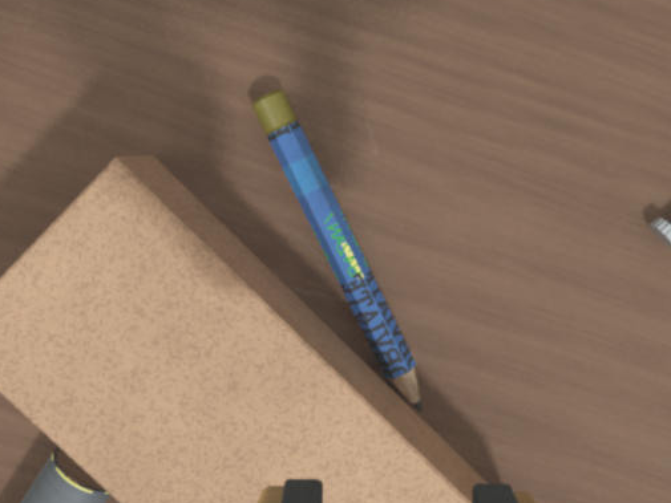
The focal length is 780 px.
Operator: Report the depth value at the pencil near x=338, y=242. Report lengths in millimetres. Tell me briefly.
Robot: About 222 millimetres.
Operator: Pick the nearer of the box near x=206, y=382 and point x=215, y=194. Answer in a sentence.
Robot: That would be the box near x=206, y=382.
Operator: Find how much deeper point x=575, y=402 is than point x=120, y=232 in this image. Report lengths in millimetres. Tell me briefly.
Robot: Roughly 50 millimetres farther from the camera.
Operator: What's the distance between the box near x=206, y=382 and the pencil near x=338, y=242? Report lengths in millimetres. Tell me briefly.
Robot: Straight line: 56 millimetres.
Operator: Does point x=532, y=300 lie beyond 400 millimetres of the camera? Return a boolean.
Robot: False
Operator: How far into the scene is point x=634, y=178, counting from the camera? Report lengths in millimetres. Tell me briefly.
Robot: 230 millimetres from the camera.
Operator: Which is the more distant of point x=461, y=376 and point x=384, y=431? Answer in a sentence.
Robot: My answer is point x=461, y=376.
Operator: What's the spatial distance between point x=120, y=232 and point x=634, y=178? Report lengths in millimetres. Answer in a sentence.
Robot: That's roughly 147 millimetres.
